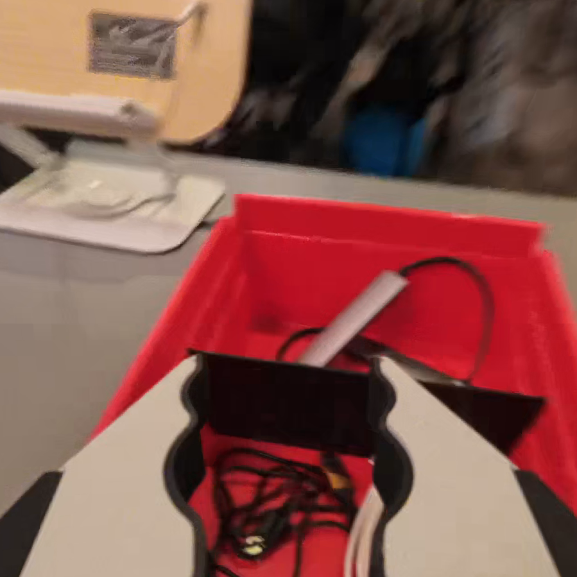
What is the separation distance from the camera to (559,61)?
404.4cm

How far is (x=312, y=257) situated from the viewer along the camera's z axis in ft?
1.315

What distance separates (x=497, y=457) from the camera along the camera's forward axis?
0.294 ft

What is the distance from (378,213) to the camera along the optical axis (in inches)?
14.95

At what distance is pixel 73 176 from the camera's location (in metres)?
0.649

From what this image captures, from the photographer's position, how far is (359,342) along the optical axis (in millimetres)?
397

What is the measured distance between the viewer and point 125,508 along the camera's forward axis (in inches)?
3.08

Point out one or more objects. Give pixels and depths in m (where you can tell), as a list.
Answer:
- red bin (545,363): 0.282 m
- white cable (359,550)
- black divider (292,410): 0.301 m
- tangled black cable (272,516)
